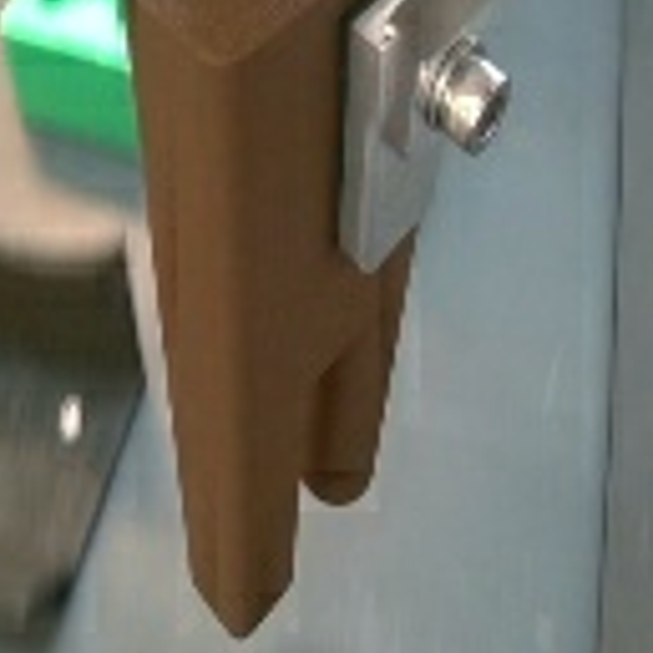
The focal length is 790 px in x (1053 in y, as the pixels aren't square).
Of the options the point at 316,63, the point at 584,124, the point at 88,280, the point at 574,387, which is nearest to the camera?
the point at 316,63

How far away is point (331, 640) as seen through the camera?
12.43 inches

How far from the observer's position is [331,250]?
0.141 meters

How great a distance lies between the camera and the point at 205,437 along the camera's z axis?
6.15 inches

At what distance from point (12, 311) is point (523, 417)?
235mm

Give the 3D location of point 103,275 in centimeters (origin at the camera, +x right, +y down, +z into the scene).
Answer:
(-9.0, -1.5, 31.6)

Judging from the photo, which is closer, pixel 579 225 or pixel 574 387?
pixel 574 387

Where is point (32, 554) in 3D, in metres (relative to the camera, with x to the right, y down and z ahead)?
(-0.119, 0.069, 0.315)

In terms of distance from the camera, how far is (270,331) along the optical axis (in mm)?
139

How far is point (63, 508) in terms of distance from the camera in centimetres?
32.7

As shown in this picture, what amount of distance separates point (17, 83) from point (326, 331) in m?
0.340

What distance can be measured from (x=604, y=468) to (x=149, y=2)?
302mm

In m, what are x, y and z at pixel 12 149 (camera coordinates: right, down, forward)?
(-0.178, -0.075, 0.436)

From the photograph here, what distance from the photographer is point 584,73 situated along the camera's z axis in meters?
0.487

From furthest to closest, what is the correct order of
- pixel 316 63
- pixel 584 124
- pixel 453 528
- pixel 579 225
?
pixel 584 124
pixel 579 225
pixel 453 528
pixel 316 63

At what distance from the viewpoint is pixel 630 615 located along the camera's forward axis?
0.307 metres

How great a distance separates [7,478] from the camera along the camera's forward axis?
0.332 metres

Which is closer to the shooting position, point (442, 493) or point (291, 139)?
point (291, 139)

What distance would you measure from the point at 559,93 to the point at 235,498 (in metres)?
0.376

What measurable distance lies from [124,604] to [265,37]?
0.252 metres

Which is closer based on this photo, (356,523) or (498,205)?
(356,523)

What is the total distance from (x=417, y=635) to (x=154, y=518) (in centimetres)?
11.5

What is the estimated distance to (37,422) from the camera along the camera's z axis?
345 mm
